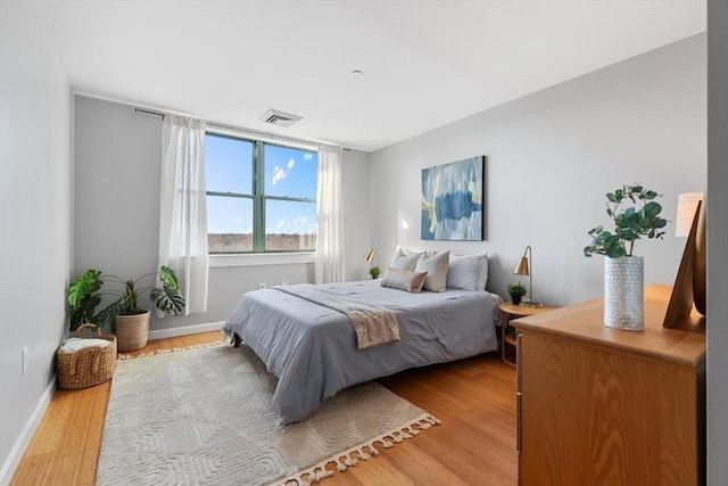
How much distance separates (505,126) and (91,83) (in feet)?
13.1

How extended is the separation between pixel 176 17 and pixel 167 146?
1.85 metres

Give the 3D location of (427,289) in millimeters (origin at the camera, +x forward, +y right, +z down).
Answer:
(3348, 650, 481)

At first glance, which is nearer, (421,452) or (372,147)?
(421,452)

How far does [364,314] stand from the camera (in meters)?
2.31

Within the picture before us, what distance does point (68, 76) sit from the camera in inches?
113

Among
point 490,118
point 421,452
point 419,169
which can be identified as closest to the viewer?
point 421,452

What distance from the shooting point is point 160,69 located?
8.89 ft

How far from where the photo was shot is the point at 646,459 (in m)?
0.81

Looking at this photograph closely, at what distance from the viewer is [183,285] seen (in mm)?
3672

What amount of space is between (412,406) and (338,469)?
2.39 feet

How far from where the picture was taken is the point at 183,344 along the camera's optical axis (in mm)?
3426

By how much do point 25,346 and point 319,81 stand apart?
2.70 metres

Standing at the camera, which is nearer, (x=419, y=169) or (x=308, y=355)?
(x=308, y=355)

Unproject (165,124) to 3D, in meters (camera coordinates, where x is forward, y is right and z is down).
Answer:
(3.59, -2.19, -1.31)

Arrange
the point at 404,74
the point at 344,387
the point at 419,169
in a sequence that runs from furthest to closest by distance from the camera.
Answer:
1. the point at 419,169
2. the point at 404,74
3. the point at 344,387

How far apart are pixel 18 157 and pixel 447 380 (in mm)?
3040

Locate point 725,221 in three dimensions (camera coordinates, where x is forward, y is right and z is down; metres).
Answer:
(0.60, 0.67, -0.04)

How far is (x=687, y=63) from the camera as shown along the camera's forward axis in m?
2.25

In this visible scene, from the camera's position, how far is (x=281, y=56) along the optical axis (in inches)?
97.9

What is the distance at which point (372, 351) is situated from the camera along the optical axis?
2.29m

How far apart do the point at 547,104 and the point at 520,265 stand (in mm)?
1527

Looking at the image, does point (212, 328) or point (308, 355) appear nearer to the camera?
point (308, 355)
